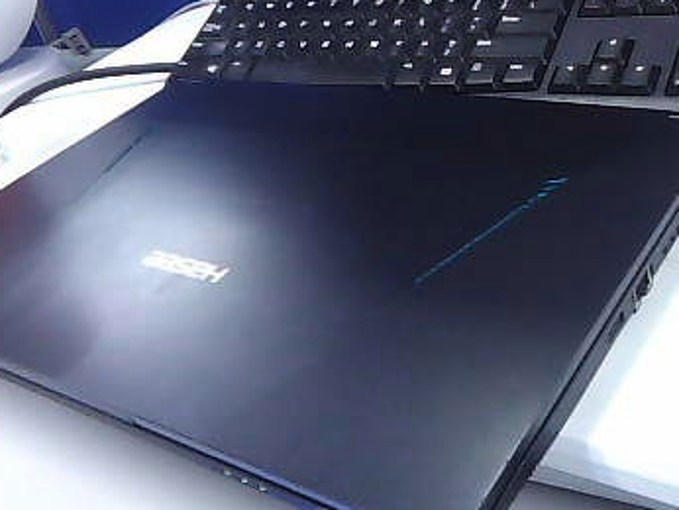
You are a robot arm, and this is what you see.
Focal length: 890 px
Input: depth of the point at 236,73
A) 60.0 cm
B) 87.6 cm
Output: A) 60.0 cm
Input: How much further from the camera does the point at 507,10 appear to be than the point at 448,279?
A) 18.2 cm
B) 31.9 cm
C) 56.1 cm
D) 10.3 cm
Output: A) 18.2 cm
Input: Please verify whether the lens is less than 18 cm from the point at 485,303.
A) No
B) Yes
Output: A) No
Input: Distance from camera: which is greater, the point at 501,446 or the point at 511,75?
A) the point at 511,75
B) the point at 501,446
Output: A) the point at 511,75
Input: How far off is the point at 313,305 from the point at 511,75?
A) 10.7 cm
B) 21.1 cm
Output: B) 21.1 cm
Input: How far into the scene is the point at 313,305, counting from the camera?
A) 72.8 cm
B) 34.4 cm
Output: B) 34.4 cm
